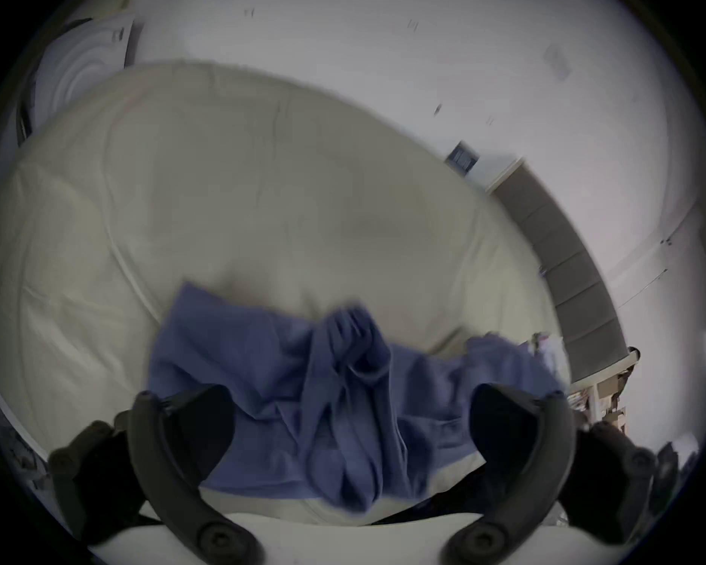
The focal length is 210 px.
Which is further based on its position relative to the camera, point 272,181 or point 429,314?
point 429,314

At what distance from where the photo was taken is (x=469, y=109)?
0.736 metres

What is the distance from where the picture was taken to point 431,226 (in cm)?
44.6

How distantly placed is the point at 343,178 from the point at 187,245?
27.8cm

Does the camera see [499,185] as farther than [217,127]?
Yes

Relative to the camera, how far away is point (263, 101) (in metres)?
0.377

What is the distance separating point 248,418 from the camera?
13.1 cm

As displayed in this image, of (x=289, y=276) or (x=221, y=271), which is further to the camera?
(x=289, y=276)

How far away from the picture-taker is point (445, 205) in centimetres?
59.6

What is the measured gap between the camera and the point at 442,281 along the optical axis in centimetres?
35.7

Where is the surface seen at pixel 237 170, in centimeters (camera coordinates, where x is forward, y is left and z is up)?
(23.1, 15.2, 14.8)

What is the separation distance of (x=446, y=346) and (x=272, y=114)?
570 millimetres

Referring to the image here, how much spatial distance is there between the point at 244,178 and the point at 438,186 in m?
0.662

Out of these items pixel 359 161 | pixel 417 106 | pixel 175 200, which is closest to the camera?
pixel 175 200

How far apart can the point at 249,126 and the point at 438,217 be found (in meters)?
0.470

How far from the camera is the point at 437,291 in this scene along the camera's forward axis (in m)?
0.332

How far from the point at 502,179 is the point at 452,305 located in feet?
3.914

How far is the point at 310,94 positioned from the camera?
0.604 metres

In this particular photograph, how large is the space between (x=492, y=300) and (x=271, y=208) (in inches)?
19.66

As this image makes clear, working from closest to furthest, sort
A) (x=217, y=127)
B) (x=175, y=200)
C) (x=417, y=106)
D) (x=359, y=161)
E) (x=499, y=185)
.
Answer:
(x=175, y=200)
(x=217, y=127)
(x=359, y=161)
(x=417, y=106)
(x=499, y=185)

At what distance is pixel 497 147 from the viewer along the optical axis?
2.941 ft

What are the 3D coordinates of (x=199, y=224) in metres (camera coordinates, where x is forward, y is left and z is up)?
(0.175, 0.155, 0.059)

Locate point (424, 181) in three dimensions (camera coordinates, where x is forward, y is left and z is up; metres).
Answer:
(0.609, -0.227, 0.322)
